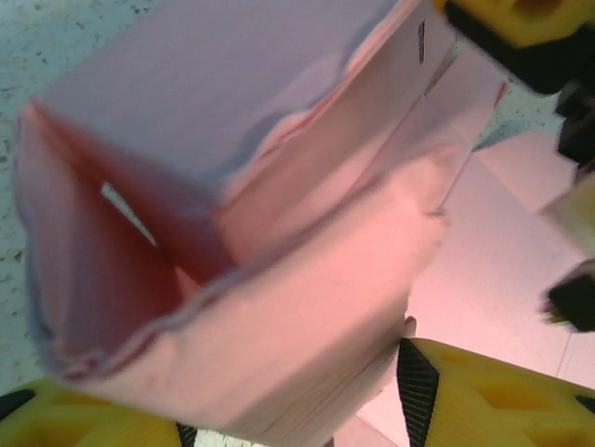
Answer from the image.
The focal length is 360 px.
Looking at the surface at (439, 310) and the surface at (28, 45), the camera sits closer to the surface at (28, 45).
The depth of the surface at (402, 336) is 9cm.
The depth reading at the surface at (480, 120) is 20cm.
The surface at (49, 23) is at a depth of 13cm.
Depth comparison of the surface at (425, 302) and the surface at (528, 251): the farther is the surface at (528, 251).
